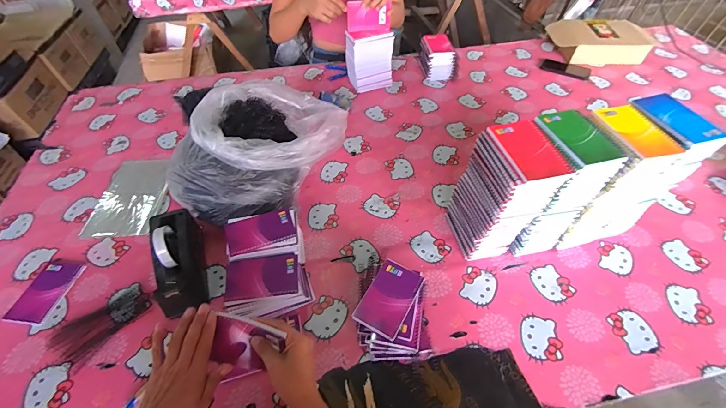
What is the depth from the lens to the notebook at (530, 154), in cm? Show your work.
Edges: (487, 129), (574, 171)
True span across the view ≈ 15.7 cm
Apparent span = √((574 − 487)² + (171 − 129)²) = 97 px
Focal length ≈ 330 px
Distance from the camera = focal length × true span ÷ apparent span = 330 × 15.7 ÷ 97 = 53.4 cm
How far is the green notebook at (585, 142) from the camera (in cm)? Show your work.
Edges: (534, 118), (626, 156)
True span across the view ≈ 16.8 cm
Apparent span = √((626 − 534)² + (156 − 118)²) = 100 px
Distance from the camera = focal length × true span ÷ apparent span = 330 × 16.8 ÷ 100 = 55.4 cm
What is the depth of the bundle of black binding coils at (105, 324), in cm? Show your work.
Edges: (59, 355), (141, 285)
True span across the view ≈ 21.3 cm
Apparent span = √((141 − 59)² + (355 − 285)²) = 108 px
Distance from the camera = focal length × true span ÷ apparent span = 330 × 21.3 ÷ 108 = 65.1 cm
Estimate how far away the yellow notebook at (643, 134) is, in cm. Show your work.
Edges: (592, 111), (684, 151)
True span across the view ≈ 17.2 cm
Apparent span = √((684 − 592)² + (151 − 111)²) = 100 px
Distance from the camera = focal length × true span ÷ apparent span = 330 × 17.2 ÷ 100 = 56.8 cm
